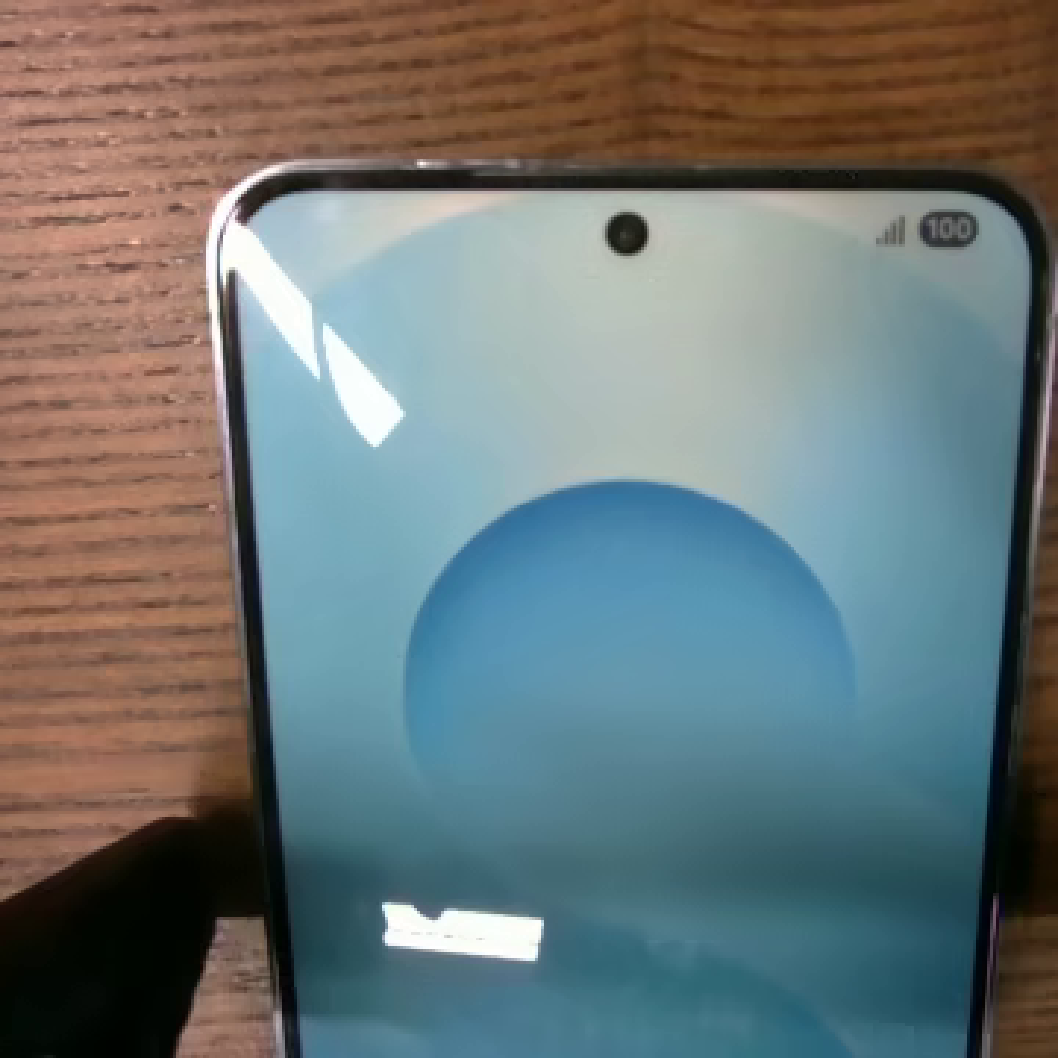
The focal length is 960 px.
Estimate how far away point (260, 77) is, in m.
0.084
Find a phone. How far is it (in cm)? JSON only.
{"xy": [633, 401], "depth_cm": 8.5}
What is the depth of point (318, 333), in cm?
8.4
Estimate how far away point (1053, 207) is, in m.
0.086
